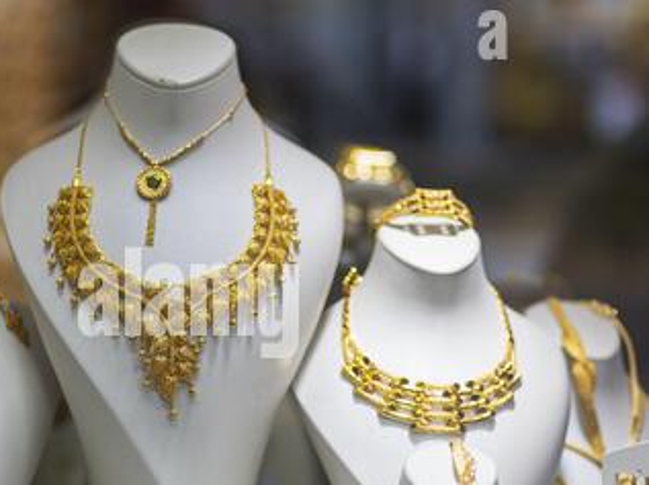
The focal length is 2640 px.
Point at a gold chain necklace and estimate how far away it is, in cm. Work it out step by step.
Location: (158, 297)
Edge pixels: (50, 269), (279, 281)
Apparent span = √((279 - 50)² + (281 - 269)²) = 229 px
Physical span ≈ 15.5 cm
Distance = focal length · physical span / apparent span = 2640 · 15.5 / 229 = 178.7 cm
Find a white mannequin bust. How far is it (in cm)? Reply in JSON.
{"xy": [187, 234], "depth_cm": 177.6}
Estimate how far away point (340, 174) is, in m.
1.85
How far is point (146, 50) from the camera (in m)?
1.78
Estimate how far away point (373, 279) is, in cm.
182.1
